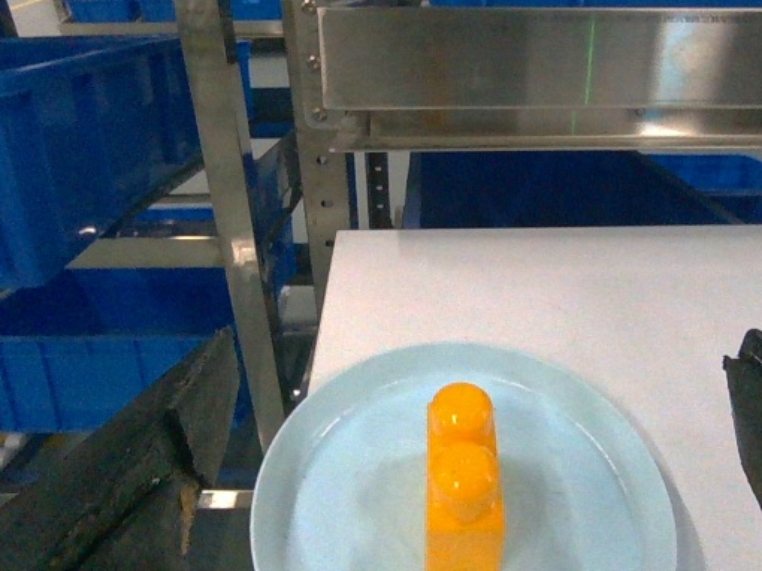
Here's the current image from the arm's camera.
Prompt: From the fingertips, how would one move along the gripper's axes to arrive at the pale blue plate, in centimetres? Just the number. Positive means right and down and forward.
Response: -4.6, 18.0, 11.1

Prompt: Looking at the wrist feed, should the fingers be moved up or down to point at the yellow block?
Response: down

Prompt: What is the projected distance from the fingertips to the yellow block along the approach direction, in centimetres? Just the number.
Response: 7.2

